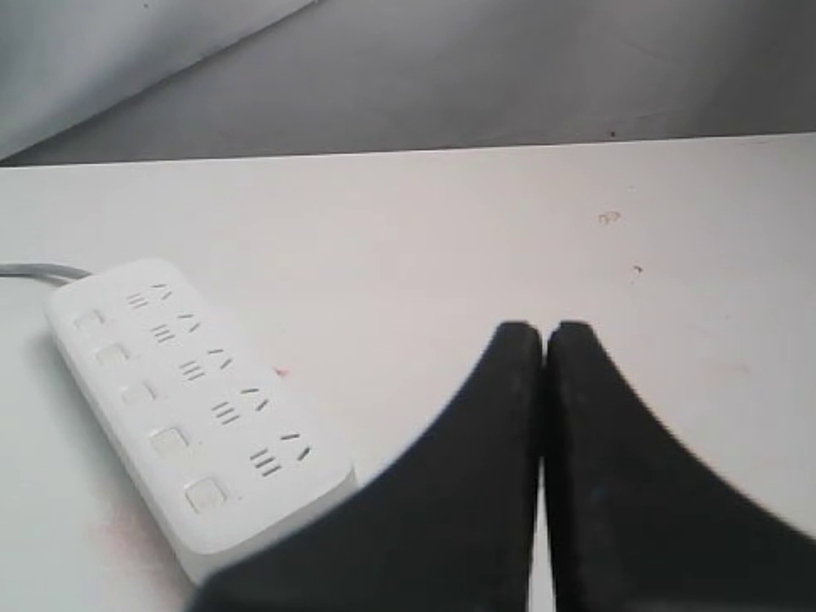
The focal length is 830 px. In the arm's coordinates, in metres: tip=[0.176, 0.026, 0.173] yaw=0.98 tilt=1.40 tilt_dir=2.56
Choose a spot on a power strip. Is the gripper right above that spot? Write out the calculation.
Power strip: at (232, 464)
Where the gripper would land: below the image
Offset right in the image ~ -0.134 m
Offset up in the image ~ 0.159 m
Image right, in the arm's axes = (cos(yaw), sin(yaw)) = (cos(0.98), sin(0.98)) = (0.557, 0.830)
Image up, in the arm's axes = (-sin(yaw), cos(yaw)) = (-0.830, 0.557)
Move = offset right * image right + offset up * image up = -0.134 * (0.557, 0.830) + 0.159 * (-0.830, 0.557) = (-0.207, -0.023) m
New position = tip + move = (0.176, 0.026) + (-0.207, -0.023) = (-0.031, 0.003) m
Length of the move = sqrt((-0.207)**2 + (-0.023)**2) = 0.208 m
Lined up (within 0.02 m)? 0.208 >= 0.02, so no
